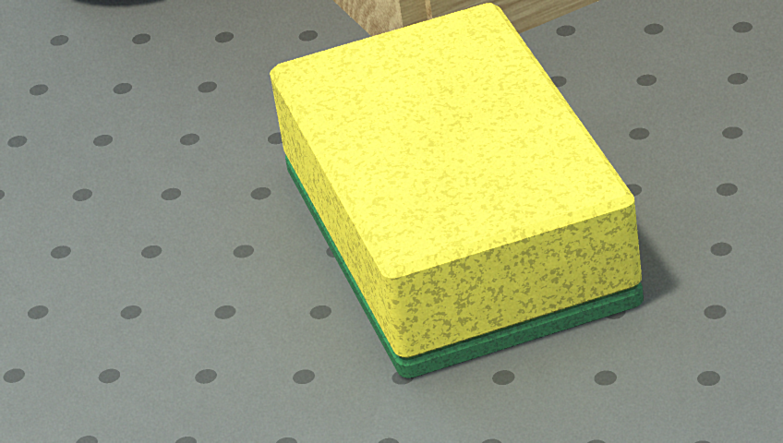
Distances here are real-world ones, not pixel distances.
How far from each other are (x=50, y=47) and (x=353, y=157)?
16.0 centimetres

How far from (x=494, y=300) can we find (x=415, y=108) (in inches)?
2.60

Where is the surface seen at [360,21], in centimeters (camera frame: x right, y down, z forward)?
(-0.9, -6.0, 86.9)

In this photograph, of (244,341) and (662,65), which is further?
(662,65)

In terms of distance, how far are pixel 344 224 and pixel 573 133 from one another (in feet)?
0.21

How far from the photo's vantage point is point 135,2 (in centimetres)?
89.6

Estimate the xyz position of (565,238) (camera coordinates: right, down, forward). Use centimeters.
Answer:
(4.4, 0.4, 72.8)

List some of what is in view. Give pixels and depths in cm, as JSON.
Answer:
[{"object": "sponge", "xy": [457, 189], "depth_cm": 74.0}]

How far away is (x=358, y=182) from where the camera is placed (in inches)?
29.44

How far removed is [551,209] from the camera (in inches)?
28.68

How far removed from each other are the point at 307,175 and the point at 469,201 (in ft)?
0.21

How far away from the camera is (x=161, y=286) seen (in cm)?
78.2

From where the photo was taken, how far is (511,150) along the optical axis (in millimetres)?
750

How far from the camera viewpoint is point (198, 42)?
34.40 inches

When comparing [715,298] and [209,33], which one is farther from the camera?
[209,33]

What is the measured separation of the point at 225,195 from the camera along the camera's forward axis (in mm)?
811

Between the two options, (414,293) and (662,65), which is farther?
(662,65)

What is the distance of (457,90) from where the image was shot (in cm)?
77.5
